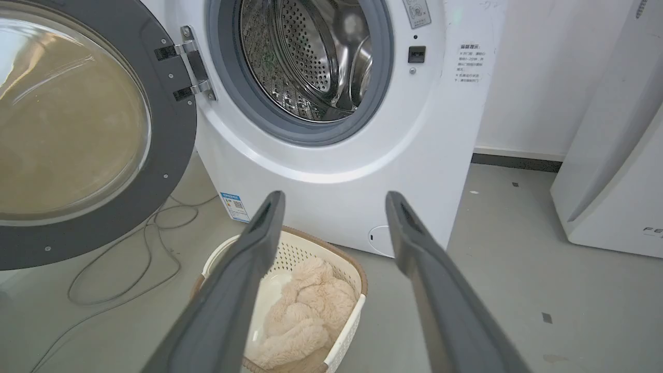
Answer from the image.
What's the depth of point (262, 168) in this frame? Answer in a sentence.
Point (262, 168) has a depth from the camera of 587mm.

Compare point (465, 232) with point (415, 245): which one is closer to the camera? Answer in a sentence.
Between point (465, 232) and point (415, 245), the one that comes first in depth is point (415, 245).

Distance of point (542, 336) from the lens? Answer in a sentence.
From where the picture was taken, point (542, 336) is about 476mm away.

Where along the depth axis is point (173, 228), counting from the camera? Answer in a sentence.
Point (173, 228) appears at a camera distance of 843mm.

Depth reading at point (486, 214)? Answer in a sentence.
Relative to the camera, point (486, 214) sits at a depth of 736mm.

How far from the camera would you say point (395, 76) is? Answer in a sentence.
The camera depth at point (395, 76) is 381mm.

